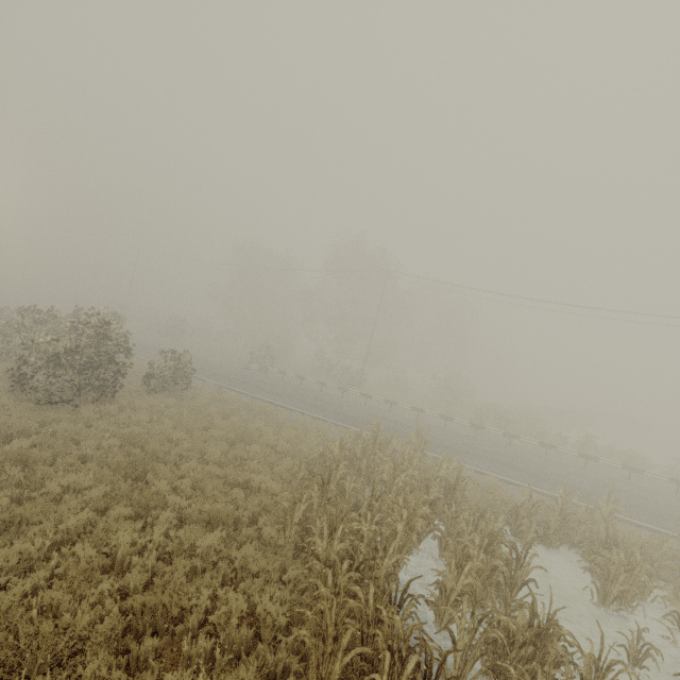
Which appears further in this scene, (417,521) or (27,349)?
(27,349)

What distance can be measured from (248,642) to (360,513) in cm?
338

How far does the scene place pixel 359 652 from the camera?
4.29 m

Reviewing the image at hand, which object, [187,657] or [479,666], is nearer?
[187,657]

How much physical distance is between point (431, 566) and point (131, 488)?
7462 mm

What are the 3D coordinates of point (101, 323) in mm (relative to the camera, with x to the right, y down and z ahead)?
(-8945, -618, 12750)

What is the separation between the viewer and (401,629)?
3852 mm

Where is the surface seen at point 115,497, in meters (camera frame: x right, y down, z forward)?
(-5.08, 3.56, 7.68)

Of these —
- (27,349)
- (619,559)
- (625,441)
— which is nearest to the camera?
(619,559)

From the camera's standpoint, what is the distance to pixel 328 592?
16.6ft

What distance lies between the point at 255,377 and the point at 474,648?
77.9ft

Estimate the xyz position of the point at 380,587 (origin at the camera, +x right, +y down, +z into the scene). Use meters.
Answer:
(0.53, 3.19, 4.39)

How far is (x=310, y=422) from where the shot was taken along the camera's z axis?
17.9 m

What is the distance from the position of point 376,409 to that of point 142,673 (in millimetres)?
20521

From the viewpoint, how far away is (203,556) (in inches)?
256

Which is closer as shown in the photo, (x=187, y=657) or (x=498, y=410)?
(x=187, y=657)

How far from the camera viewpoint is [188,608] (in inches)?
207

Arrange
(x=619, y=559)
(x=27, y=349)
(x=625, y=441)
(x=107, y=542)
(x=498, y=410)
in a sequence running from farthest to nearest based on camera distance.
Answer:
(x=625, y=441), (x=498, y=410), (x=27, y=349), (x=619, y=559), (x=107, y=542)

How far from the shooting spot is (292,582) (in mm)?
6164
